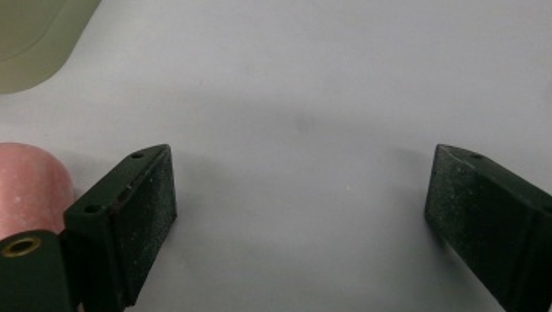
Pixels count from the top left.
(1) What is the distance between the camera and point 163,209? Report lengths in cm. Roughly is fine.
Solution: 8cm
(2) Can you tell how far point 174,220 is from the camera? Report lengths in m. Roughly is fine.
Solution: 0.10m
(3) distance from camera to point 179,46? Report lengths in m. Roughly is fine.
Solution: 0.13m
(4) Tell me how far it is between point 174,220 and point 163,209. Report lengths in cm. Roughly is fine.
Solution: 2cm
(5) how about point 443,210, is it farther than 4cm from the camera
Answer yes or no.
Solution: yes
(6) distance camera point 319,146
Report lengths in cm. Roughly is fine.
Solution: 12cm
